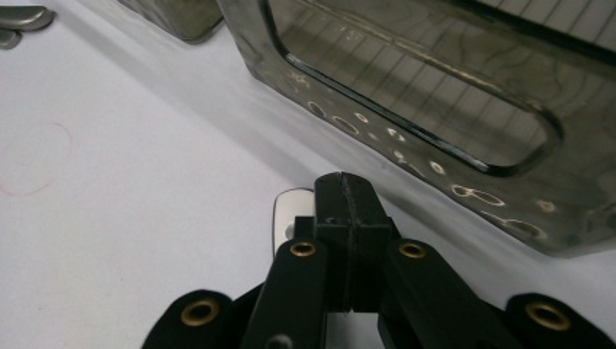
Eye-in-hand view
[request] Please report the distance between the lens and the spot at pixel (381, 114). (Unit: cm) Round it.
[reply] 10
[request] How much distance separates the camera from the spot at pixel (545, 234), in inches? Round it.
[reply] 4
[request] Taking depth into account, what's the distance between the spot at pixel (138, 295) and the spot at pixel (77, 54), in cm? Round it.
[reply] 14
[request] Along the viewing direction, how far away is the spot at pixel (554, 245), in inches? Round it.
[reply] 4
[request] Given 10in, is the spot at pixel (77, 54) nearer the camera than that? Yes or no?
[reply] yes
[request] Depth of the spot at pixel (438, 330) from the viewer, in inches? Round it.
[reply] 2
